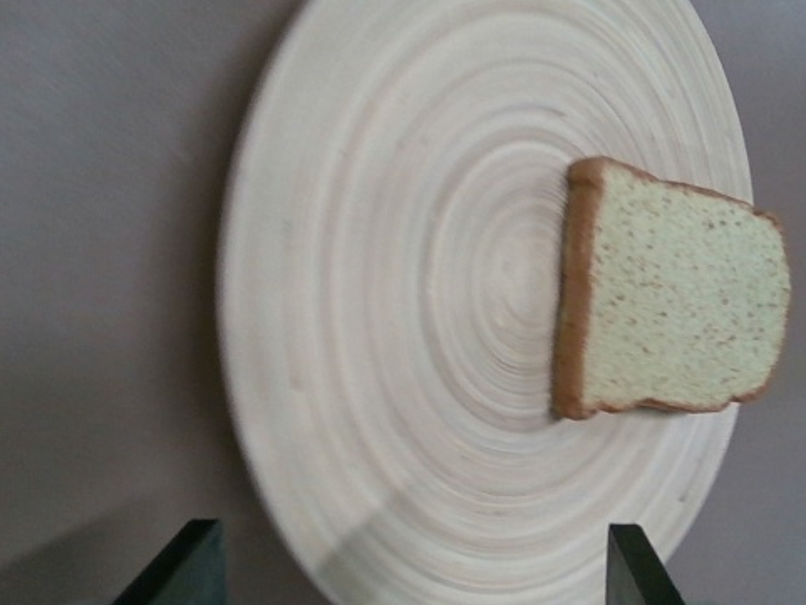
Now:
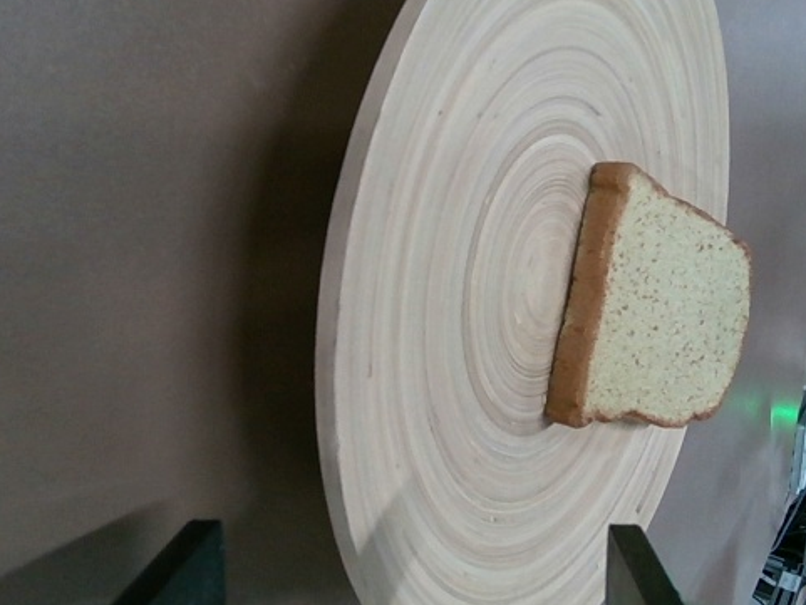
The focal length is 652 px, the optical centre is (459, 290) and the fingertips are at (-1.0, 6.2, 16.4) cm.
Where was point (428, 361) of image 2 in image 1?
[385, 371]
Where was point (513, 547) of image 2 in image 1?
[523, 538]
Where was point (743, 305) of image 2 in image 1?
[780, 278]
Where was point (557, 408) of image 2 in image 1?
[560, 402]
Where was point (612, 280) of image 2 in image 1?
[599, 273]
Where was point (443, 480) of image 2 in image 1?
[421, 478]
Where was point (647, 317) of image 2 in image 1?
[650, 304]
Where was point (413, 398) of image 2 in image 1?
[368, 404]
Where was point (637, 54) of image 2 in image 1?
[596, 49]
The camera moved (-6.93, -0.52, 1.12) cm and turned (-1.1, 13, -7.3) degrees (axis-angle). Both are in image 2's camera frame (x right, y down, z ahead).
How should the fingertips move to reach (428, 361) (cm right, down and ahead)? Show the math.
Match in image 1: (385, 371)
Lens distortion: small
With the camera's turn undone = (385, 371) rotated by (1.1, -13, 7.3) degrees = (219, 342)
Disparity in x = 219 - 428 = -209 px
Pixels from centre = 219 - 459 = -240 px
Depth = (focal length * move right - pixels from centre * move ahead) / disparity = (652 * (-6.93) - (-240) * 1.12) / (-209) = (-4518.36 - (-268.8)) / (-209) = -4249.56 / (-209) = 20.3 cm
Right of the camera = (x - centre x) * depth / focal length = (428 - 459) * 20.3 / 652 = -1.0 cm
Down from the camera = (y - centre y) * depth / focal length = (361 - 290) * 20.3 / 652 = 2.2 cm
Offset = (right, down, depth) - fingertips = (-1.0, 2.2, 20.3) - (-1.0, 6.2, 16.4) = (0.0, -4.0, 3.9) cm
Between the fingers? no
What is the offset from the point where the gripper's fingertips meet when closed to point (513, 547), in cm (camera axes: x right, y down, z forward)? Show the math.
Match in image 1: (523, 538)
Lens distortion: small
With the camera's turn undone = (523, 538) rotated by (1.1, -13, 7.3) degrees = (343, 523)
Disparity in x = 343 - 513 = -170 px
Pixels from centre = 343 - 459 = -116 px
Depth = (focal length * move right - pixels from centre * move ahead) / disparity = (652 * (-6.93) - (-116) * 1.12) / (-170) = (-4518.36 - (-129.92)) / (-170) = -4388.44 / (-170) = 25.8 cm
Right of the camera = (x - centre x) * depth / focal length = (513 - 459) * 25.8 / 652 = 2.1 cm
Down from the camera = (y - centre y) * depth / focal length = (547 - 290) * 25.8 / 652 = 10.2 cm
Offset = (right, down, depth) - fingertips = (2.1, 10.2, 25.8) - (-1.0, 6.2, 16.4) = (3.1, 4.0, 9.4) cm
Between the fingers? no
